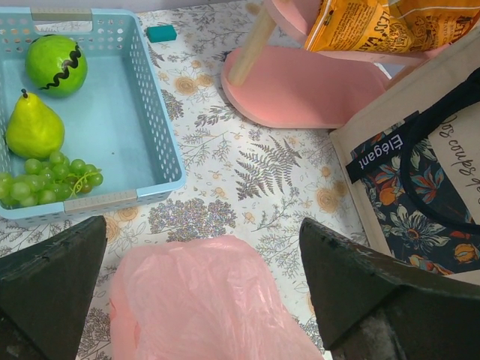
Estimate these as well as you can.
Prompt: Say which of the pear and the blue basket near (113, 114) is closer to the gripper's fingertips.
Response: the pear

